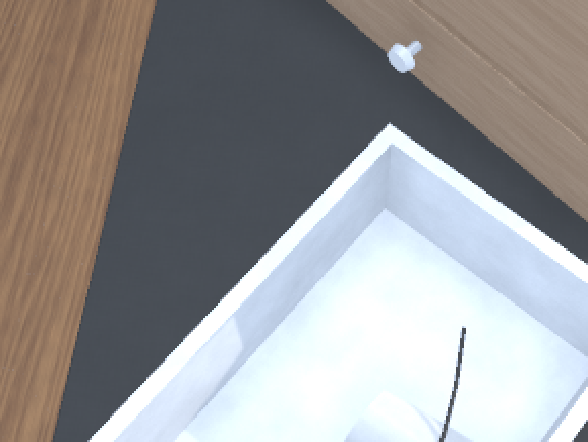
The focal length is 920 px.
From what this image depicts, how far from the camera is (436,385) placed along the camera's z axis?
30.09 inches

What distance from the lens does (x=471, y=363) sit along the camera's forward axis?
0.77m

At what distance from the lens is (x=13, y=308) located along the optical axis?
1.80m

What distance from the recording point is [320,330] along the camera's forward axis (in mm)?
790

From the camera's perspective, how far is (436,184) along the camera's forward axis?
731 millimetres

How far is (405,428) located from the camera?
0.68 m

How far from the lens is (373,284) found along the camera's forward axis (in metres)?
0.81
